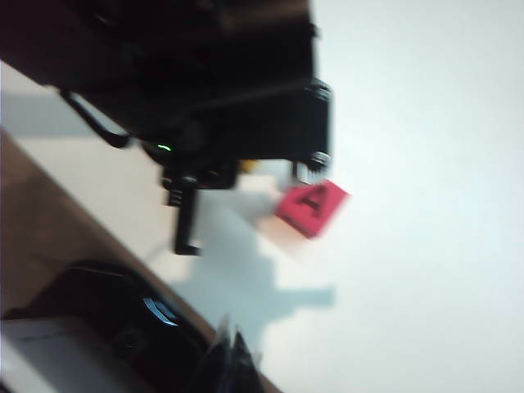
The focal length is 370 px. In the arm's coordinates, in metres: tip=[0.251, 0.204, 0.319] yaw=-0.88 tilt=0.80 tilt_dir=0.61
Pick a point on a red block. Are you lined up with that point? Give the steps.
Red block: at (308, 206)
Where the gripper would land, going straight down: (237, 300)
Error right in the picture ≈ 0.063 m
Error up in the picture ≈ 0.089 m
Picture right, in the arm's axes = (cos(yaw), sin(yaw)) = (cos(-0.88), sin(-0.88)) = (0.637, -0.771)
Picture up, in the arm's axes = (-sin(yaw), cos(yaw)) = (0.771, 0.637)
Move = error right × picture right + error up × picture up = 0.063 × (0.637, -0.771) + 0.089 × (0.771, 0.637) = (0.109, 0.008) m
Goal = tip + move = (0.251, 0.204) + (0.109, 0.008) = (0.360, 0.212) m
Distance to move = √(0.109² + 0.008²) = 0.109 m
Lined up (within 0.02 m)? 0.109 ≥ 0.02, so no
